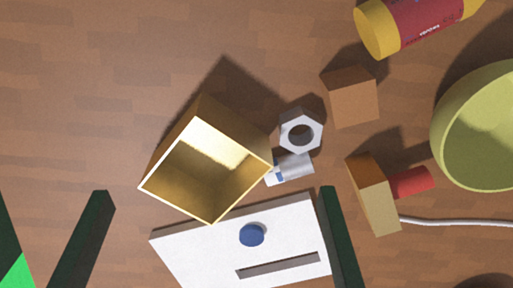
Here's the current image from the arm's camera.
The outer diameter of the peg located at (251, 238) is 0.030 m.
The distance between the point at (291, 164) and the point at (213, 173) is 0.086 m.
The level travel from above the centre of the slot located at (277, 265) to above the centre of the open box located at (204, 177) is 0.194 m.
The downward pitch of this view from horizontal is 56 deg.
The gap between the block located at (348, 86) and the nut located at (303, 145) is 0.009 m.
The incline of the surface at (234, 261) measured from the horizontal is 0 deg.
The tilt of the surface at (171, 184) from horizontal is 90 deg.
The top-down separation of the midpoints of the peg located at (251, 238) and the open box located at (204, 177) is 0.124 m.
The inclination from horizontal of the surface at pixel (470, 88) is 84 deg.
